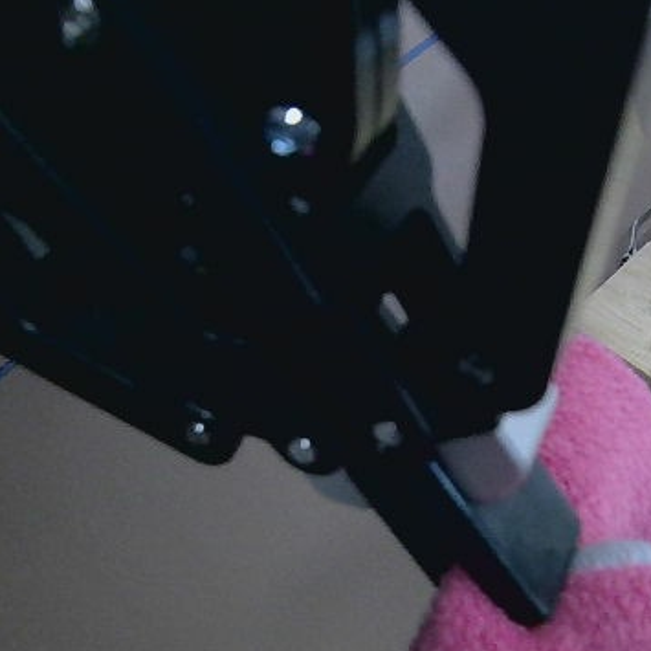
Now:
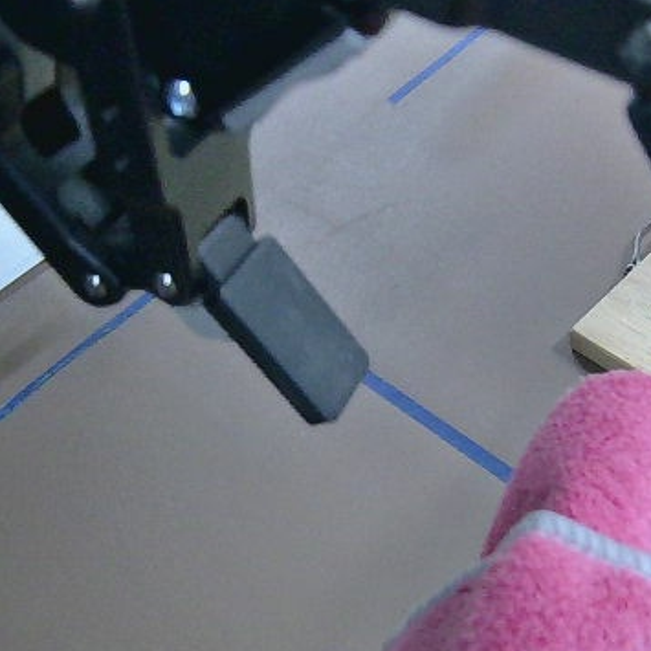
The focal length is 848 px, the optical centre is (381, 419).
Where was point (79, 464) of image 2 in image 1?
[48, 455]
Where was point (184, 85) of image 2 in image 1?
moved
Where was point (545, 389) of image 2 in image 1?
hidden
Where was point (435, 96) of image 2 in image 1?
[426, 73]
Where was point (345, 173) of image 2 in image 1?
hidden
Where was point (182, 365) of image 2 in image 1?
hidden
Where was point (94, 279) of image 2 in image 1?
moved
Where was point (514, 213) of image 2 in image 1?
hidden
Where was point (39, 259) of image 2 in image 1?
hidden
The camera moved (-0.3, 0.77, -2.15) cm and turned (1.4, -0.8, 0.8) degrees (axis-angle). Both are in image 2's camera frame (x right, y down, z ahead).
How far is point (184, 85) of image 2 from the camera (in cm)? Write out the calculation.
Match in image 1: it moved, so can't triangulate
Depth by eye ≈ 15.2 cm
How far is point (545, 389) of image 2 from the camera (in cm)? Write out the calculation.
Match in image 1: hidden, so can't triangulate
Depth by eye ≈ 49.9 cm
